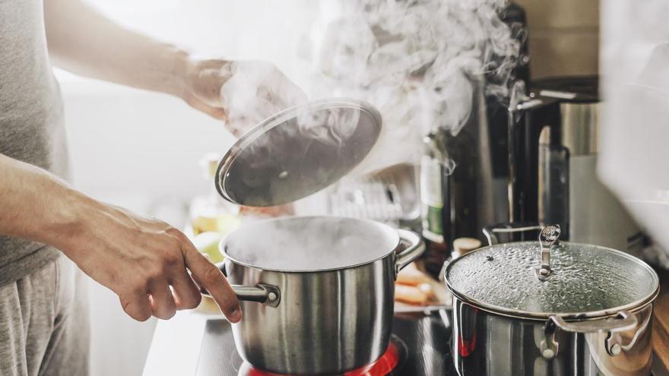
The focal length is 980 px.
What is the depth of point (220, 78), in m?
1.49
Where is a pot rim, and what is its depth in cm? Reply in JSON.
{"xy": [561, 314], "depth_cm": 105.6}
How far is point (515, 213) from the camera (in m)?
1.53
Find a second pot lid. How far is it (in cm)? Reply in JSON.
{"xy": [556, 292], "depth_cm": 112.8}
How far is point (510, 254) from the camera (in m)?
1.23
